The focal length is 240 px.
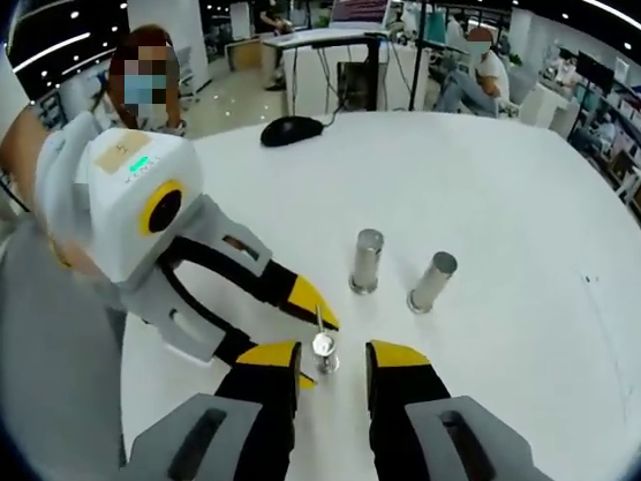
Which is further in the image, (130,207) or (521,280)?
(521,280)

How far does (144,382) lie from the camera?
0.515 feet

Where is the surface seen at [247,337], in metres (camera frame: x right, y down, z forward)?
(-0.043, 0.057, 0.131)

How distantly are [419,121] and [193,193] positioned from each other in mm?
487

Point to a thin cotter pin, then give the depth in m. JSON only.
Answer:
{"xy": [319, 321], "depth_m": 0.154}

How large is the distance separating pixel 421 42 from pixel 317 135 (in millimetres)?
1556

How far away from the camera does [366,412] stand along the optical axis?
0.149 meters

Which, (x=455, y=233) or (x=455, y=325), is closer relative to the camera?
(x=455, y=325)

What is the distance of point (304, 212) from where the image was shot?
28.4 centimetres

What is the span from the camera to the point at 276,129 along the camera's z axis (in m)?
0.373

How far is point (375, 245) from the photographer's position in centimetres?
16.9

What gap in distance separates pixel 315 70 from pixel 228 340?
2081 millimetres

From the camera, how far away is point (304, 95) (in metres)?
1.831

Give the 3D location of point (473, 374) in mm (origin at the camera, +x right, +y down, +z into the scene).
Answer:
(129, 116, 155)

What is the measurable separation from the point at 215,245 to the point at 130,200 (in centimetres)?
7.6

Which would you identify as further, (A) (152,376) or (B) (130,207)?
(A) (152,376)

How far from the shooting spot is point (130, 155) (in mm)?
71

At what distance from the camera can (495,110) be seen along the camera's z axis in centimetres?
137.9
